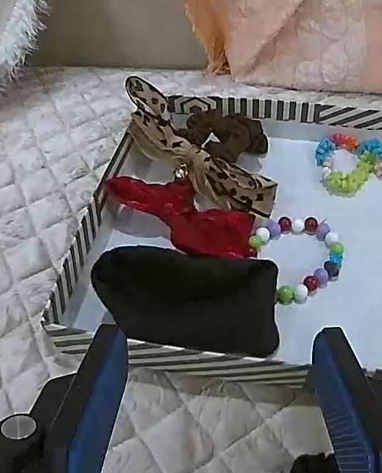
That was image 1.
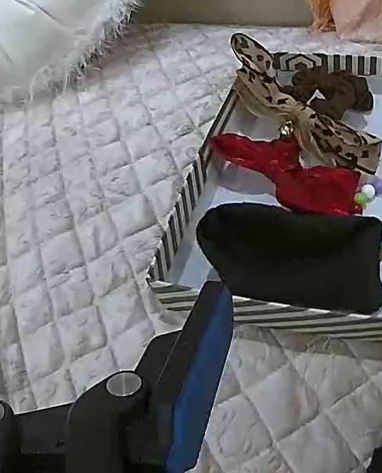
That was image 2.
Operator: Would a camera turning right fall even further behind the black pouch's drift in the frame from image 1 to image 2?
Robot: No
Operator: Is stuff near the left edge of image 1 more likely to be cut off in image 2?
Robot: No
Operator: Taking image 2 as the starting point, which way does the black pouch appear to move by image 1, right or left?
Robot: Left
